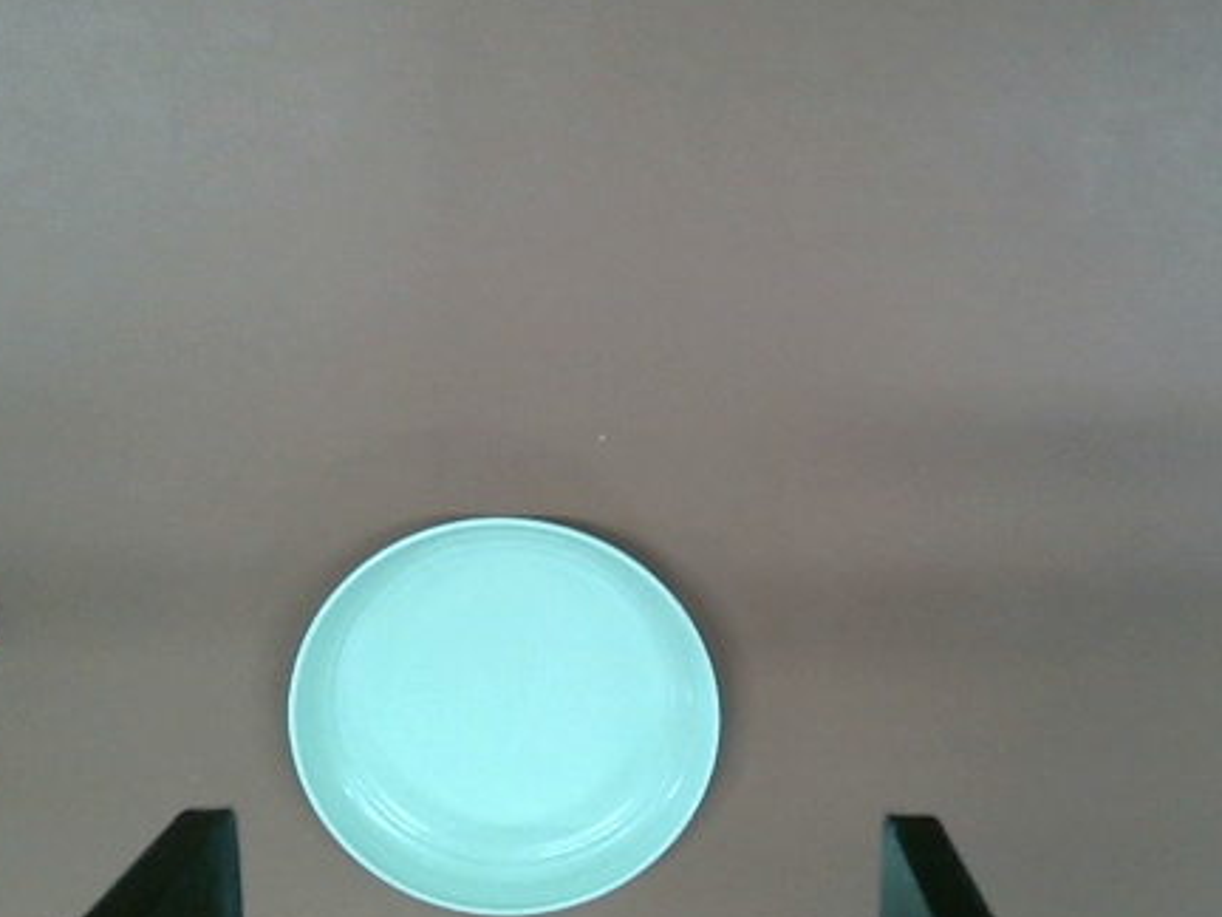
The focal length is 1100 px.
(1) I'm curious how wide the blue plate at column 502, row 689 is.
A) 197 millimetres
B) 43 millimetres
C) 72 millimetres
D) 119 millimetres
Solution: A)
